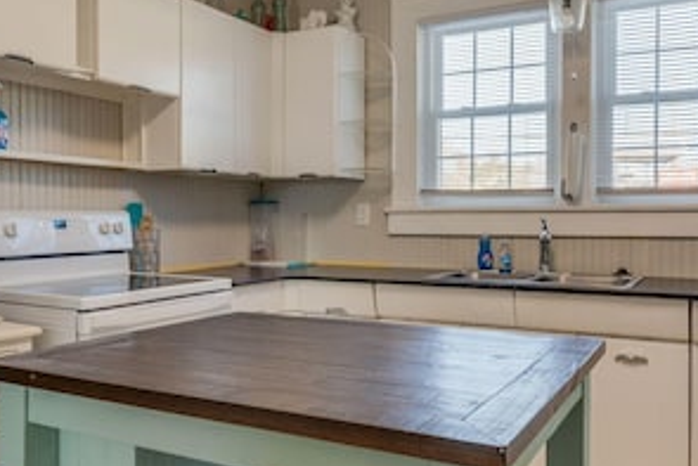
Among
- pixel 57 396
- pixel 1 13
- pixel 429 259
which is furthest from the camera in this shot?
pixel 429 259

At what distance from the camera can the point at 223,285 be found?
283 centimetres

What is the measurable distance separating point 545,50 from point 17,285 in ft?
8.62

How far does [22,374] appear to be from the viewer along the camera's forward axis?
1127mm

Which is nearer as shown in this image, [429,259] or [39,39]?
[39,39]

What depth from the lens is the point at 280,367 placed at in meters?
1.20

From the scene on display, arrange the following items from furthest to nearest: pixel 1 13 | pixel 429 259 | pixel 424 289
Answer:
pixel 429 259, pixel 424 289, pixel 1 13

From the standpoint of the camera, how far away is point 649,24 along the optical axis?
3.21 metres

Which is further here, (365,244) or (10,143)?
(365,244)

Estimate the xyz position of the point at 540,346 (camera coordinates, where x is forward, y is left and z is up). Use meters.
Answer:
(1.39, -0.38, -0.23)

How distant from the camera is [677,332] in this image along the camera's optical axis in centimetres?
259

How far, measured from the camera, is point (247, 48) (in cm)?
354

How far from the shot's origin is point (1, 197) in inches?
103

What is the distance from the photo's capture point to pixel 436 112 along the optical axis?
3.72 metres

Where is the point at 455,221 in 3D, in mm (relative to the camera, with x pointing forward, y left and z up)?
(3565, -544, 64)

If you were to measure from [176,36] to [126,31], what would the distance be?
0.30 metres

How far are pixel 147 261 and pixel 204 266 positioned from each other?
1.86 feet

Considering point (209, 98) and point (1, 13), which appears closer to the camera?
point (1, 13)

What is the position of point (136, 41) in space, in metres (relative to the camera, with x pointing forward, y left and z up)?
(2.81, 0.89, 0.80)

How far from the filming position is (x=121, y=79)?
2.76 metres

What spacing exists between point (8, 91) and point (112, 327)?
1.06 metres

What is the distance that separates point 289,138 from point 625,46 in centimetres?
172

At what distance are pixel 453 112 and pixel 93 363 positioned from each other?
2816 mm
